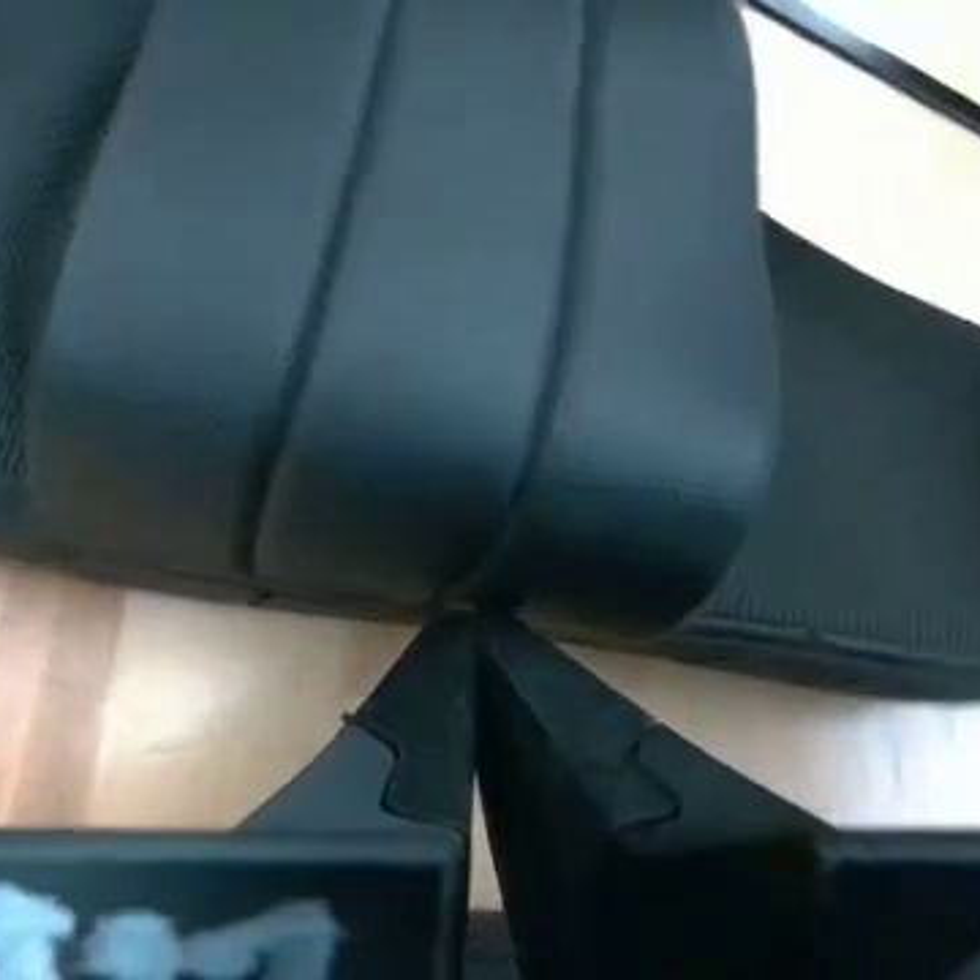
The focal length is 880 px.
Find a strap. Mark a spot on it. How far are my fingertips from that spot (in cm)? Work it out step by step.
Where the fingertips would meet: at (466, 646), depth ~ 10.9 cm
Strap: at (406, 366), depth ~ 9.1 cm
Forward = object depth - fingertip depth = 9.1 - 10.9 = -1.8 cm
Right of the fingertips ~ -0.8 cm
Down from the fingertips ~ -3.2 cm
Distance = sqrt(forward**2 + right**2 + down**2) = sqrt((-1.8)**2 + (-0.8)**2 + (-3.2)**2) = 3.8 cm
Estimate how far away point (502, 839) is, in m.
0.09
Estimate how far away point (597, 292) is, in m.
0.10
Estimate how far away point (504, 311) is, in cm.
9.5
